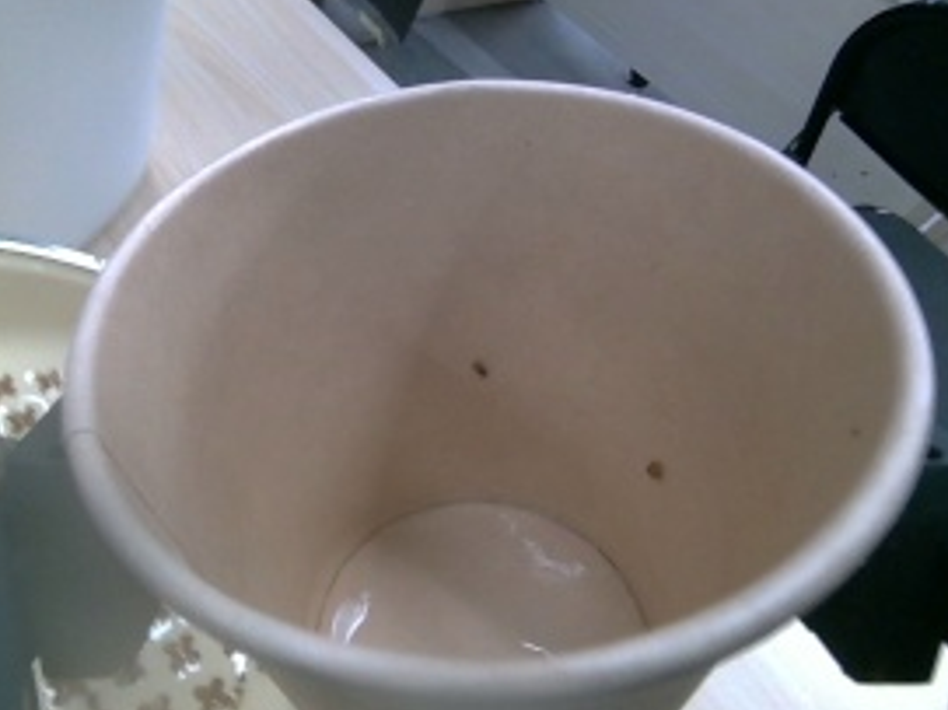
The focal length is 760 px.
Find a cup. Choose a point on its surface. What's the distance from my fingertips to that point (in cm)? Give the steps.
Where the fingertips would meet: pixel (443, 361), depth ≈ 11.2 cm
Cup: pixel (501, 379), depth ≈ 12.9 cm
Ahead = object depth − fingertip depth = 12.9 − 11.2 = 1.7 cm
Right of the fingertips ≈ 1.1 cm
Down from the fingertips ≈ 0.4 cm
Distance = √(ahead² + right² + down²) = √(1.7² + 1.1² + 0.4²) = 2.1 cm
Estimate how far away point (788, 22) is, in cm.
127.2
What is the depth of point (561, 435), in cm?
13.0
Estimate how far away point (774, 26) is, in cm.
129.2
